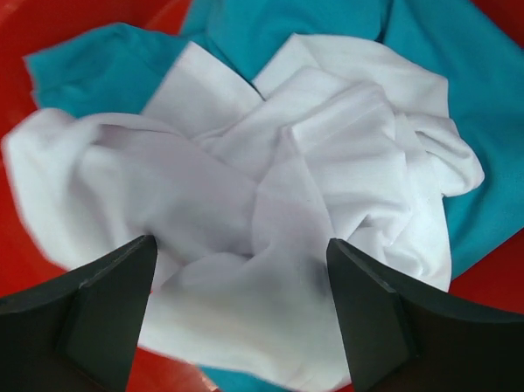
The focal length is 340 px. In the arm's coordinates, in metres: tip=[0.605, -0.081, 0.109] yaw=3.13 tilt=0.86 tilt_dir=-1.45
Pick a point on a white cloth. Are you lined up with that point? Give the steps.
White cloth: pixel (345, 149)
Spot straight below the gripper: (238, 247)
Error right in the image ≈ 0.048 m
Error up in the image ≈ 0.047 m
Image right, in the arm's axes = (cos(yaw), sin(yaw)) = (cos(3.13), sin(3.13)) = (-1.000, 0.012)
Image up, in the arm's axes = (-sin(yaw), cos(yaw)) = (-0.012, -1.000)
Move = error right × image right + error up × image up = 0.048 × (-1.000, 0.012) + 0.047 × (-0.012, -1.000) = (-0.049, -0.046) m
New position = tip + move = (0.605, -0.081) + (-0.049, -0.046) = (0.556, -0.127) m
Length of the move = √((-0.049)² + (-0.046)²) = 0.067 m
Lined up (within 0.02 m)? 0.067 ≥ 0.02, so no
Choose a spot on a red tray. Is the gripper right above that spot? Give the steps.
Red tray: pixel (11, 27)
Spot straight below the gripper: (238, 247)
Error right in the image ≈ -0.121 m
Error up in the image ≈ 0.109 m
Image right, in the arm's axes = (cos(yaw), sin(yaw)) = (cos(3.13), sin(3.13)) = (-1.000, 0.012)
Image up, in the arm's axes = (-sin(yaw), cos(yaw)) = (-0.012, -1.000)
Move = error right × image right + error up × image up = -0.121 × (-1.000, 0.012) + 0.109 × (-0.012, -1.000) = (0.120, -0.110) m
New position = tip + move = (0.605, -0.081) + (0.120, -0.110) = (0.725, -0.191) m
Length of the move = √(0.120² + (-0.110)²) = 0.163 m
Lined up (within 0.02 m)? 0.163 ≥ 0.02, so no
